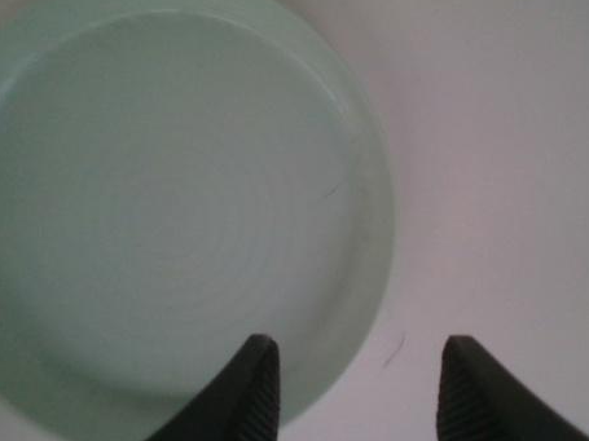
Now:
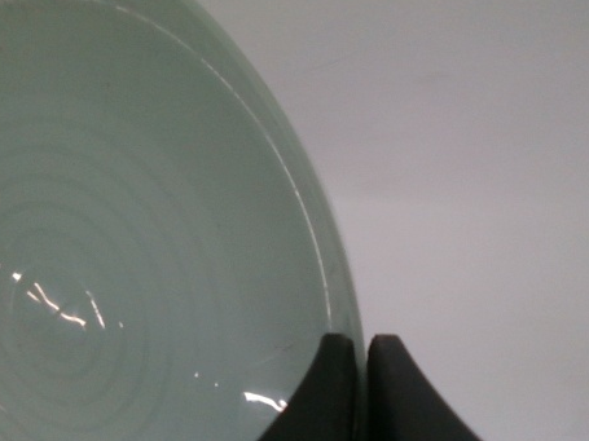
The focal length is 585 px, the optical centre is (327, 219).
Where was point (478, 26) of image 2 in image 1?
out of view
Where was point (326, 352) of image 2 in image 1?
on the gripper
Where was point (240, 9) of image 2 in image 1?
out of view
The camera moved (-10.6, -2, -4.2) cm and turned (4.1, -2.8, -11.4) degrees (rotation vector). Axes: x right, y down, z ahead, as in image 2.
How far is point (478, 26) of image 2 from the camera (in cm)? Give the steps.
Match in image 1: out of view, so can't triangulate
Estimated depth ~ 28.8 cm
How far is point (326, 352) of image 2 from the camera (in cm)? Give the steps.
Match in image 1: it moves with the camera, so can't triangulate
Estimated depth ~ 10.7 cm
